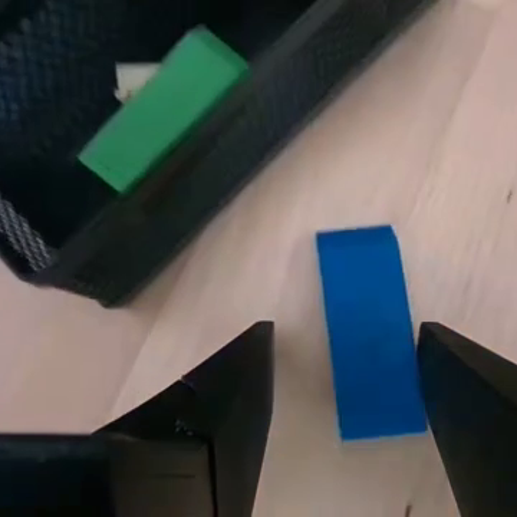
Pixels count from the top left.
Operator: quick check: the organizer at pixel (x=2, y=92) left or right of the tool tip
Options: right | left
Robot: left
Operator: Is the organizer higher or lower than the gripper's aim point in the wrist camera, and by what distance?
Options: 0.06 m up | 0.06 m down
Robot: 0.06 m up
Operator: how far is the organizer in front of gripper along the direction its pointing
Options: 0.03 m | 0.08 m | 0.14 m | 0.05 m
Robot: 0.03 m
